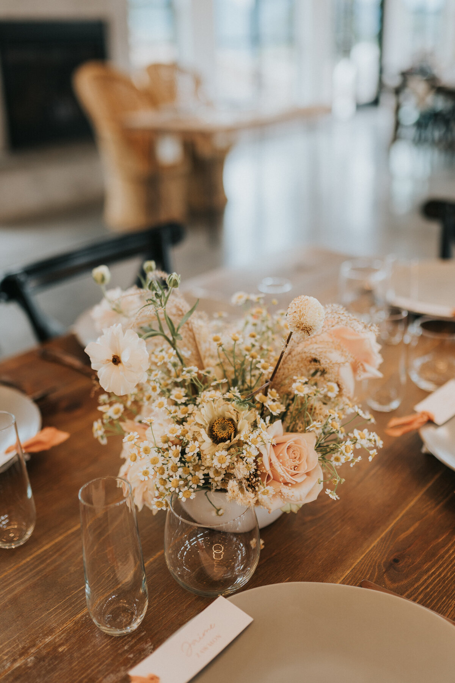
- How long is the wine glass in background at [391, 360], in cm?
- 13.6 cm
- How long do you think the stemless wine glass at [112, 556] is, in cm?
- 14.6 cm
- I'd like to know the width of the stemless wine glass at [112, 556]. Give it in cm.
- 5.2 cm
